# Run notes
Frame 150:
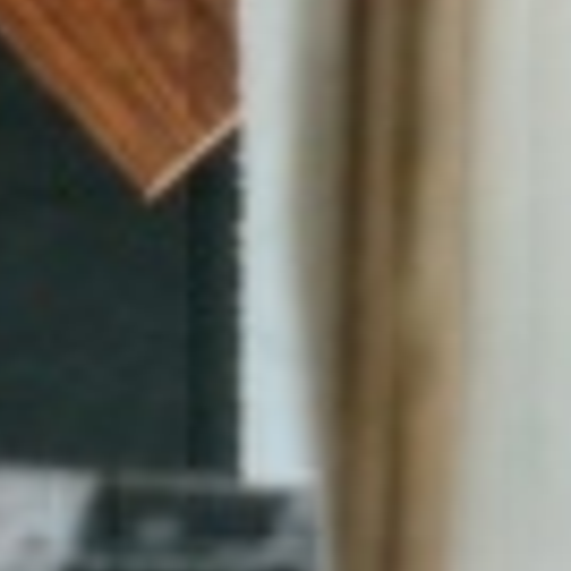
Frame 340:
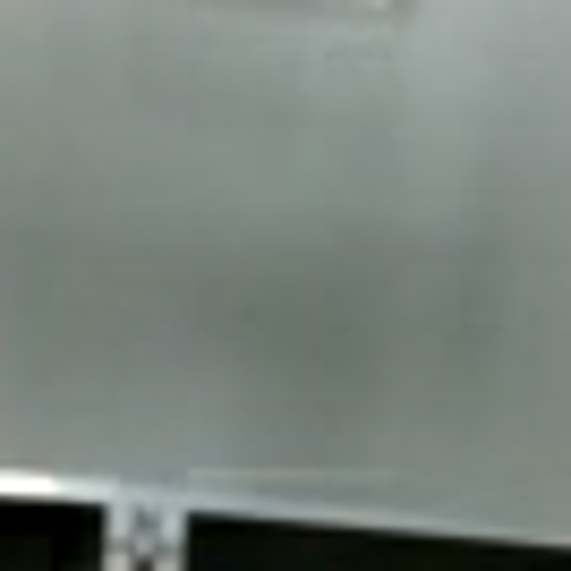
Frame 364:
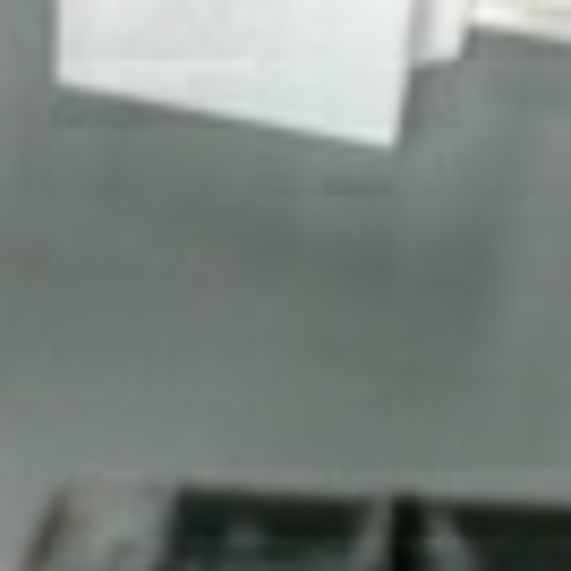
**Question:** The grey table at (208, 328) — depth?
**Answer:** 8.0 in.

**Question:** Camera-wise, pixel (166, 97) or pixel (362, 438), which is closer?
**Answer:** Pixel (166, 97).

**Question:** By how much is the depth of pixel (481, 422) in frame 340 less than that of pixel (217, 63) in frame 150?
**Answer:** 4.2 in.

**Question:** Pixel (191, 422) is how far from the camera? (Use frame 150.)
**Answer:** 24.5 in.

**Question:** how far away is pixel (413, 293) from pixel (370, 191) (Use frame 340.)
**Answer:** 0.8 in.

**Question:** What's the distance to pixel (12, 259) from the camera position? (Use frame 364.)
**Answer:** 7.9 in.

